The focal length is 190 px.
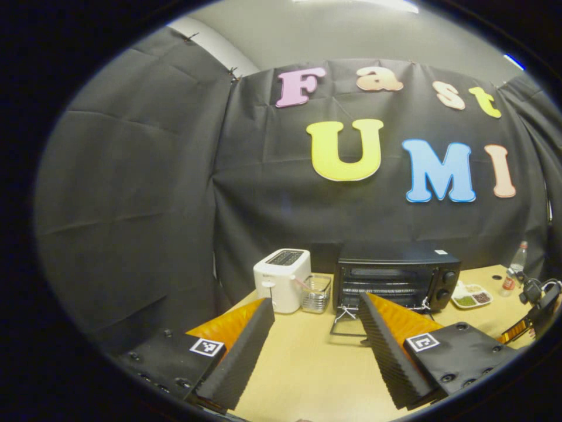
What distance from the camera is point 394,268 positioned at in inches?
15.26

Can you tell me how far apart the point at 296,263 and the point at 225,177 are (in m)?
0.618

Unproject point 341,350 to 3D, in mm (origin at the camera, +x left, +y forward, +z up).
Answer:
(-126, 308, -379)

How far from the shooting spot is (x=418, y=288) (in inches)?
16.60

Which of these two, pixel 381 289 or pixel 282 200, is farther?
pixel 282 200

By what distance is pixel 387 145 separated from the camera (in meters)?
0.673

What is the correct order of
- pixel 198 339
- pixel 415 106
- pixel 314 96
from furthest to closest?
pixel 314 96
pixel 415 106
pixel 198 339

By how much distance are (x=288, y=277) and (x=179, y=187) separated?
61.4cm

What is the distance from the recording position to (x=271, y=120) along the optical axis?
88.0 cm

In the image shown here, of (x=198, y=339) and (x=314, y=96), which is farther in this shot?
(x=314, y=96)

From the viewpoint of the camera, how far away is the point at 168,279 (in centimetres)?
64.2

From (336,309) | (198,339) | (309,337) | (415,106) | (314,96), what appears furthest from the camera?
(314,96)

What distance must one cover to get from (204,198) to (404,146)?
37.48 inches

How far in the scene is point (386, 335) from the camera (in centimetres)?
6.6

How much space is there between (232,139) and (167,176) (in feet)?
1.398

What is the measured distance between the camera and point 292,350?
33.4cm

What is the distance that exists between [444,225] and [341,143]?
62.9cm

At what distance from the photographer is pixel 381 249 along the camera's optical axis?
1.725 feet

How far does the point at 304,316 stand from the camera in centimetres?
48.7

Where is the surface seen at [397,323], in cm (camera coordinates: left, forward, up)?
(-6.6, 7.6, -7.7)

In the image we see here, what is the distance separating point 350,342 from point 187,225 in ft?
2.544

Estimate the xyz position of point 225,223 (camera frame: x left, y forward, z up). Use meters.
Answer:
(0.279, 0.907, -0.069)

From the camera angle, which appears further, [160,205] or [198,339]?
[160,205]
